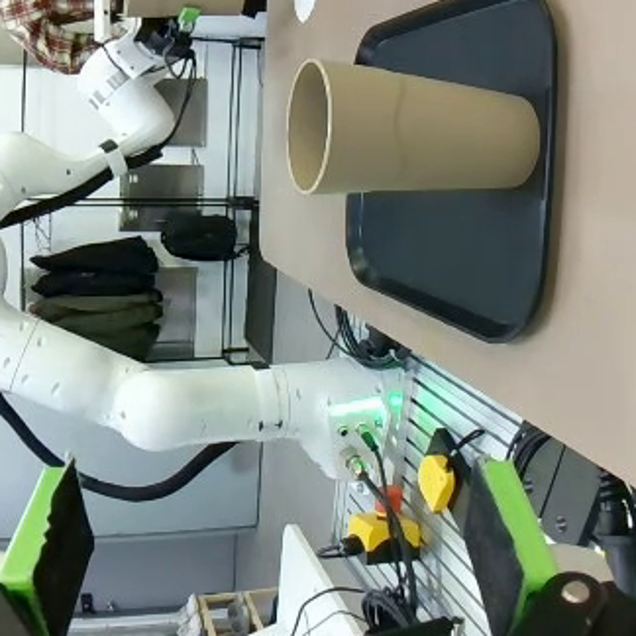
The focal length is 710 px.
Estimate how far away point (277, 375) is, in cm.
99.5
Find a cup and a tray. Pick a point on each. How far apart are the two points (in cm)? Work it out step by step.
Cup: at (366, 126), depth ≈ 40.6 cm
Tray: at (458, 254), depth ≈ 56.4 cm
Difference in the image plane ≈ 12.1 cm
Depth difference = 56.4 - 40.6 = 15.8 cm
Distance = sqrt(difference in the image plane^2 + depth difference^2) = sqrt(12.1^2 + 15.8^2) = 19.9 cm
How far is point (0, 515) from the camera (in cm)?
409.8
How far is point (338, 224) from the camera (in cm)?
83.4
